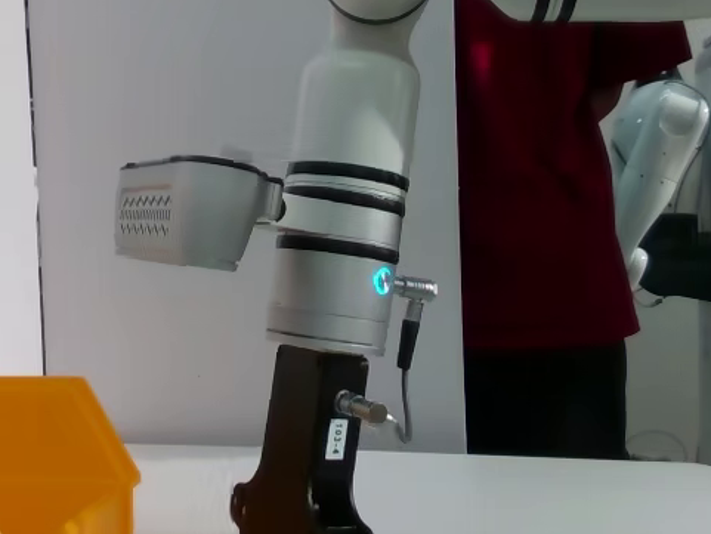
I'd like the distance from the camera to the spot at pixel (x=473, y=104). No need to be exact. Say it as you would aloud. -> Nine hundred thirty-one millimetres
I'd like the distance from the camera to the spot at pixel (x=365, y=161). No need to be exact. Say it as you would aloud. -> Four hundred six millimetres
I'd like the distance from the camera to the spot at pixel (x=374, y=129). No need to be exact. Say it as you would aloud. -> Four hundred eleven millimetres
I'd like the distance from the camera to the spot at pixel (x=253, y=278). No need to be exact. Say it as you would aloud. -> Eight hundred thirty-four millimetres
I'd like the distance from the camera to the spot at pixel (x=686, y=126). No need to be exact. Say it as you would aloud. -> One thousand five hundred ninety-four millimetres
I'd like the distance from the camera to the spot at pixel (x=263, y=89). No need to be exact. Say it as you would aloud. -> Eight hundred twenty millimetres
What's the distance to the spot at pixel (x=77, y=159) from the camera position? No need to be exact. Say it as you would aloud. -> Eight hundred forty millimetres
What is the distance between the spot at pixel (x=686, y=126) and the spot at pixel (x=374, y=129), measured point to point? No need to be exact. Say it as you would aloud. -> One thousand three hundred twenty-four millimetres
